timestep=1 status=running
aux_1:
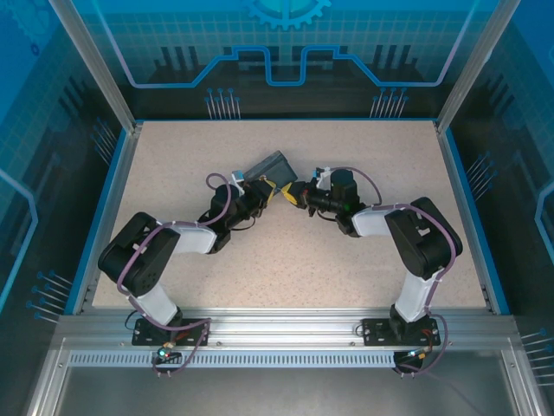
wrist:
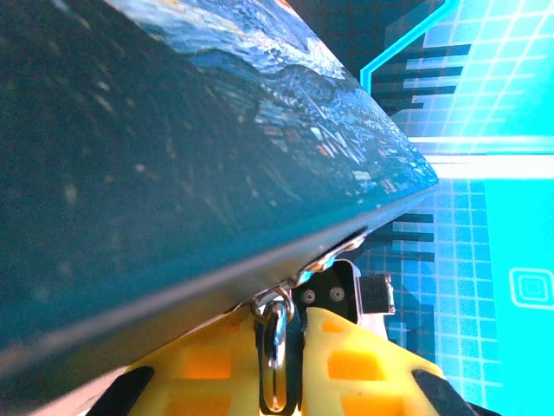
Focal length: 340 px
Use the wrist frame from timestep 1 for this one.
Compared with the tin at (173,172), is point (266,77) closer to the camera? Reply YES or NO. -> NO.
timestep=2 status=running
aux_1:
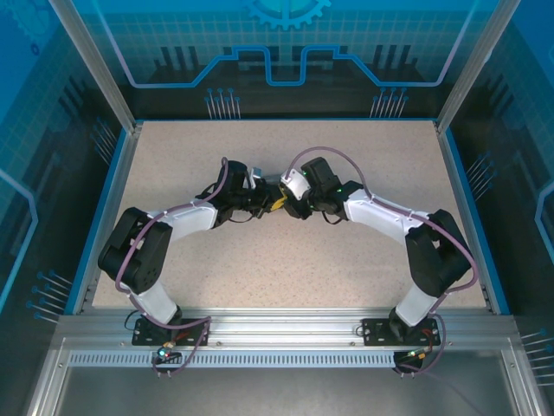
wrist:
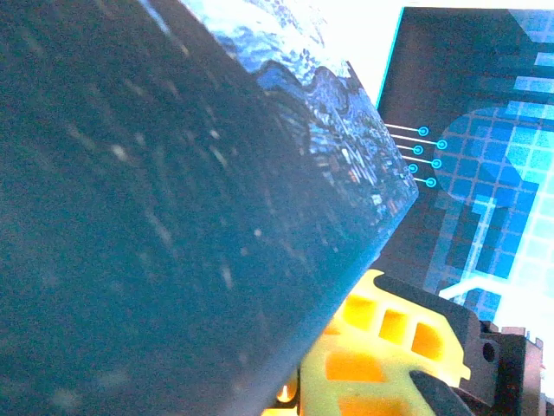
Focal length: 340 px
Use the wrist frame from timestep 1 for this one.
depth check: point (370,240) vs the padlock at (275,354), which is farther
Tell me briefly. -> The farther one is point (370,240).
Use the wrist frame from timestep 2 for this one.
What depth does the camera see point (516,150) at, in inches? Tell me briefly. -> Close to 23.0in.
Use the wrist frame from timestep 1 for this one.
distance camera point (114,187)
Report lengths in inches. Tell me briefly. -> It's 1.8in away.
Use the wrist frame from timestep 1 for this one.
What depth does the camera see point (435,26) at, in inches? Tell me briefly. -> Roughly 18.3in.
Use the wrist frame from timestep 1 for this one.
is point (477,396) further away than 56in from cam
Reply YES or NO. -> NO.
